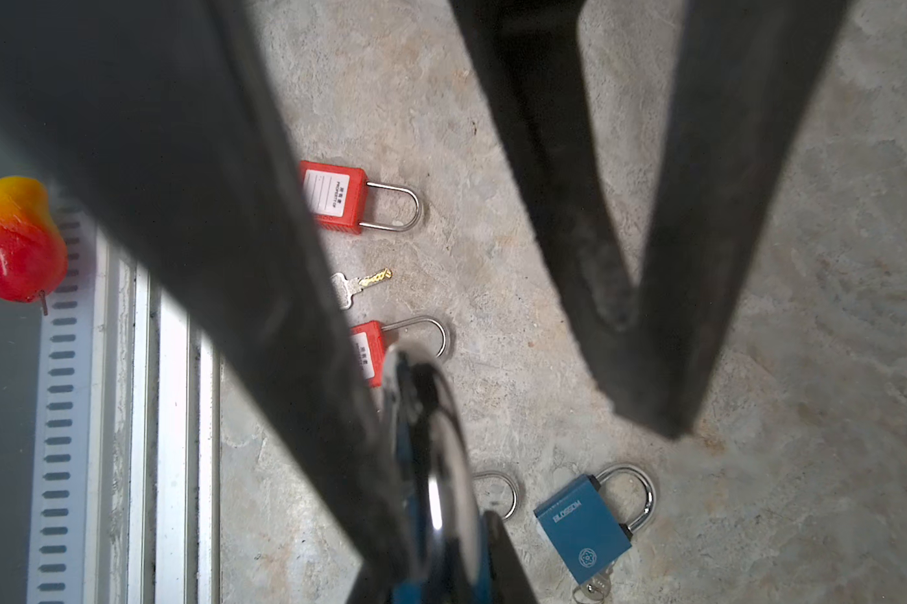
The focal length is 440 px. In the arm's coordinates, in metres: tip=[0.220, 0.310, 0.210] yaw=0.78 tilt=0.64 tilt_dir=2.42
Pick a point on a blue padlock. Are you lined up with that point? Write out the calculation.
Blue padlock: at (591, 538)
Going straight down, the gripper lands at: (440, 430)
Gap right in the picture ≈ 0.090 m
Gap up in the picture ≈ -0.057 m
Picture right, in the arm's axes = (cos(yaw), sin(yaw)) = (cos(0.78), sin(0.78)) = (0.711, 0.703)
Picture up, in the arm's axes = (-sin(yaw), cos(yaw)) = (-0.703, 0.711)
Move = gap right × picture right + gap up × picture up = 0.090 × (0.711, 0.703) + (-0.057) × (-0.703, 0.711) = (0.104, 0.023) m
New position = tip + move = (0.220, 0.310) + (0.104, 0.023) = (0.324, 0.333) m
Distance to move = √(0.104² + 0.023²) = 0.107 m
Lined up (within 0.02 m)? 0.107 ≥ 0.02, so no
